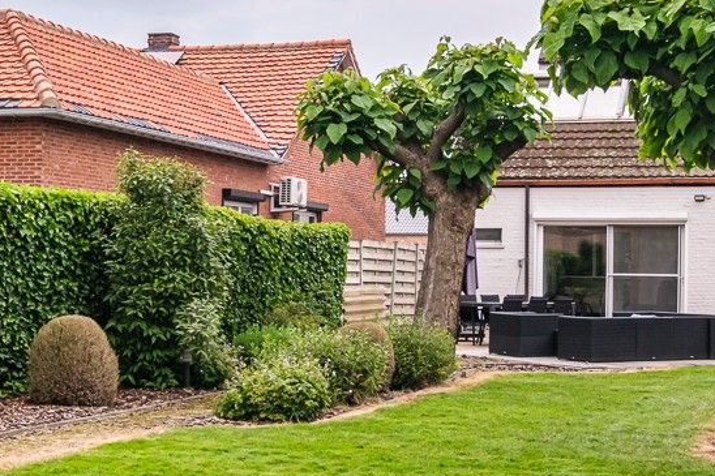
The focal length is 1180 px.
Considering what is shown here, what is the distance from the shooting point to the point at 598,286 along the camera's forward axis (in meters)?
26.7

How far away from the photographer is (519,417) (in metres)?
12.3

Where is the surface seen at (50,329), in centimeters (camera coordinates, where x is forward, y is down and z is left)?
(1262, 99, 332)

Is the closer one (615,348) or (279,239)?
(279,239)

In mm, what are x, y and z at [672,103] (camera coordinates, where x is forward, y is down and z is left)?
(10109, -1139, -2668)

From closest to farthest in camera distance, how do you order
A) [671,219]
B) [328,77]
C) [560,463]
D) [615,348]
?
[560,463] < [328,77] < [615,348] < [671,219]

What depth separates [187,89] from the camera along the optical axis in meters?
24.6

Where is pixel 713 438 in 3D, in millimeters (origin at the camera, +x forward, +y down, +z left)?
(11333, 1918, -3386)

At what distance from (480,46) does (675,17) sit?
737 cm

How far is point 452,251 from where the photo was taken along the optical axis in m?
18.2

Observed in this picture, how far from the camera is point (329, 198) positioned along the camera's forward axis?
27913 millimetres

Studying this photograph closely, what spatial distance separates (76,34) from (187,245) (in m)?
10.0

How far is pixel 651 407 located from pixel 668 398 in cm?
117

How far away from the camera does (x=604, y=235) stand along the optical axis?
26683 mm

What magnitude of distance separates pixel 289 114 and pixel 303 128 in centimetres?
929

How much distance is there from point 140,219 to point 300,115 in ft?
13.5

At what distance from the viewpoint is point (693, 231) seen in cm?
2594

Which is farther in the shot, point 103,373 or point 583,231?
point 583,231

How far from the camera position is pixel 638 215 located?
2621 centimetres

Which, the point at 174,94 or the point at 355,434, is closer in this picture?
the point at 355,434

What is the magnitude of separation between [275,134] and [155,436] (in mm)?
15997

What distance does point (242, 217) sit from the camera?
54.4 ft

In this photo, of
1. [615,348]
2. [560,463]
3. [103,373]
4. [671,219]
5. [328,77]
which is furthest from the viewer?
[671,219]
